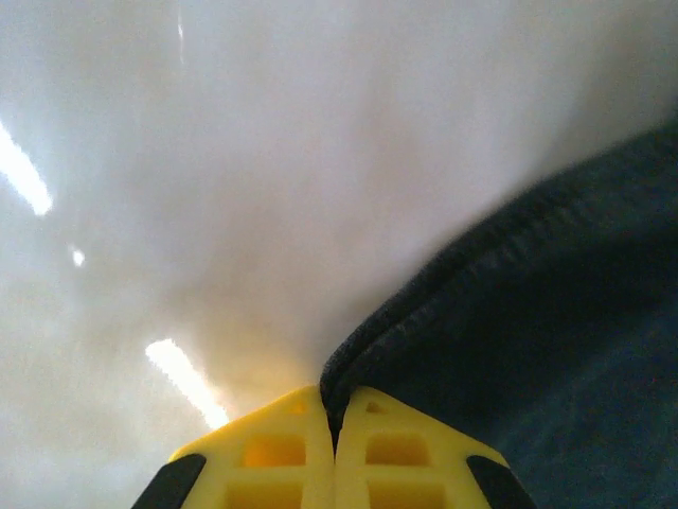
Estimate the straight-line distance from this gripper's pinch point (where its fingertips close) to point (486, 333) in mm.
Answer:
40

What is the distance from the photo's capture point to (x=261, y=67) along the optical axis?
0.07m

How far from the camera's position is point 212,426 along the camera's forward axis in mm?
97

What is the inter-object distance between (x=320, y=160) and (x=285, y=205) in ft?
0.03

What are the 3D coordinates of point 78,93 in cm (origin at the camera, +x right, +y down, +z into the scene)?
(-3.8, -2.5, 6.3)

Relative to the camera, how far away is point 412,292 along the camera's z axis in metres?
0.09

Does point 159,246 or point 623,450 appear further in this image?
point 623,450

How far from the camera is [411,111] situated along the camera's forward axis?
0.08 m

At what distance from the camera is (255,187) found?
75 millimetres

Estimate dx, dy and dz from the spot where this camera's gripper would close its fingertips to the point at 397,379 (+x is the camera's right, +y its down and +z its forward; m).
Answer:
(0.015, -0.006, 0.004)

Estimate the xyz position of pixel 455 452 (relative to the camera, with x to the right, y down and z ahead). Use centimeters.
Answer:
(1.9, 3.0, 6.5)

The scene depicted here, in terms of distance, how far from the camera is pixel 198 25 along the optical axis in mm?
62

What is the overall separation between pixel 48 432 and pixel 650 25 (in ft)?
0.48

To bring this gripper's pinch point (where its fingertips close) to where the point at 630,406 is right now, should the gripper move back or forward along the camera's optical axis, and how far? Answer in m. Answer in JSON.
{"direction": "forward", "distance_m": 0.031}

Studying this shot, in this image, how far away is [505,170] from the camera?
0.281 ft

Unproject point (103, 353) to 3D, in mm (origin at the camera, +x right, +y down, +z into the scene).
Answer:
(-46, 19, 82)

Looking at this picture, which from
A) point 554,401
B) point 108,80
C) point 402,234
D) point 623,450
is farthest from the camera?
point 623,450

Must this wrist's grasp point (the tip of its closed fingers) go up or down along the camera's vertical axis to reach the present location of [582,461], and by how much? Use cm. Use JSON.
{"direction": "down", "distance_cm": 3.3}

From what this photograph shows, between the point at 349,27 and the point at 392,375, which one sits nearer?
the point at 349,27

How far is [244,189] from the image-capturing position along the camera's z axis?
0.07 metres

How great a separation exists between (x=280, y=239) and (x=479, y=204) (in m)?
0.04

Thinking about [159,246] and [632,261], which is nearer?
[159,246]

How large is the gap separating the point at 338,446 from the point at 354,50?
0.212ft

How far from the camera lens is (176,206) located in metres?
0.07

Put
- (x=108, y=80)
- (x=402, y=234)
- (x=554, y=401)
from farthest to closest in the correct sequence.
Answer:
(x=554, y=401)
(x=402, y=234)
(x=108, y=80)

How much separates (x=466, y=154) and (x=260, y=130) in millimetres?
40

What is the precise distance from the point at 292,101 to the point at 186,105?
17 mm
